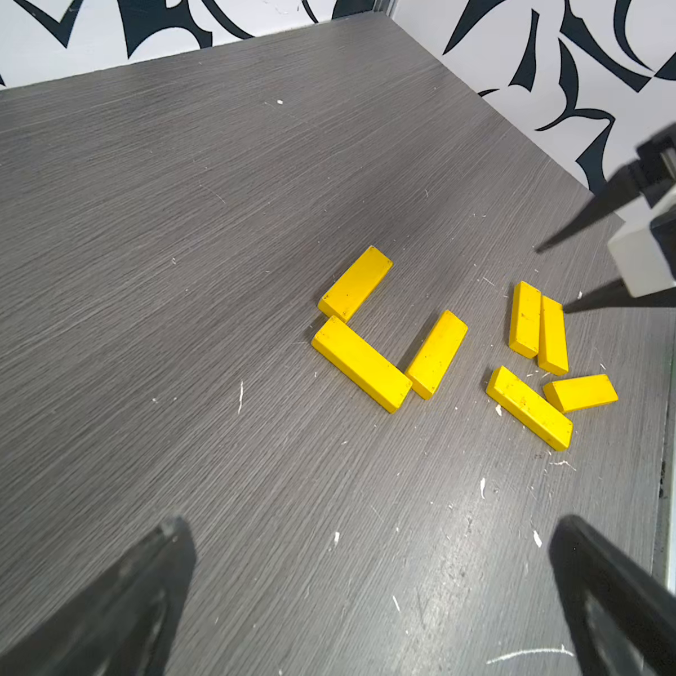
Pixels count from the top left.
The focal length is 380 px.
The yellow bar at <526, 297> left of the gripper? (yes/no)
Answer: no
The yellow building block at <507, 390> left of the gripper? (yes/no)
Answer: no
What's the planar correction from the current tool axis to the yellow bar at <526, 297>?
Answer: 19.0 centimeters right / 8.3 centimeters down
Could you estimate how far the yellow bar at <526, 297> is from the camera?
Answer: 44.2 centimeters
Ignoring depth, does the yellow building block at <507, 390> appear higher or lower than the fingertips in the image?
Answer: higher
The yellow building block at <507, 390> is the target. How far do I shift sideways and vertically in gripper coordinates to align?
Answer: 13.8 centimeters right / 12.7 centimeters down
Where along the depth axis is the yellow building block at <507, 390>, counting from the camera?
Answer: 36.2 centimeters
